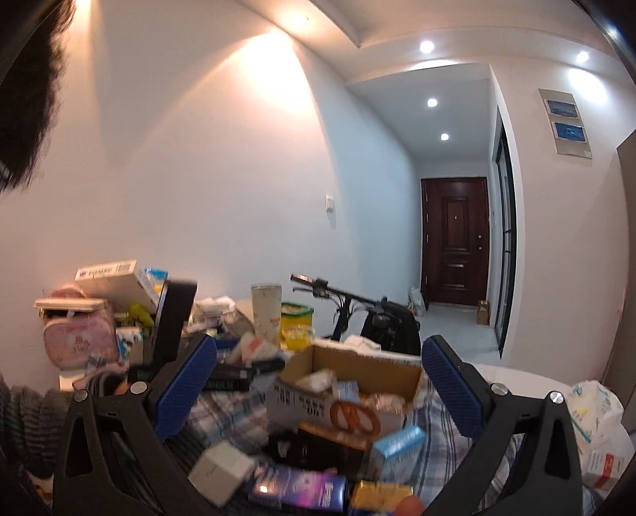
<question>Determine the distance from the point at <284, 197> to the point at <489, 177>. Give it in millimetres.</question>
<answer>3396 mm</answer>
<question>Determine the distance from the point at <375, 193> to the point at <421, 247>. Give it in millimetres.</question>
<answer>2111 mm</answer>
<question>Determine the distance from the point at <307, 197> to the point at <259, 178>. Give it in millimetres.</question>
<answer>367 mm</answer>
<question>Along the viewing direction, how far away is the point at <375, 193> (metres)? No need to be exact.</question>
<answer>2.19 m</answer>
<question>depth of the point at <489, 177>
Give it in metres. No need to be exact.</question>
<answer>2.87 m</answer>
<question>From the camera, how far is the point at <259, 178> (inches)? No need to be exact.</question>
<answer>43 in</answer>
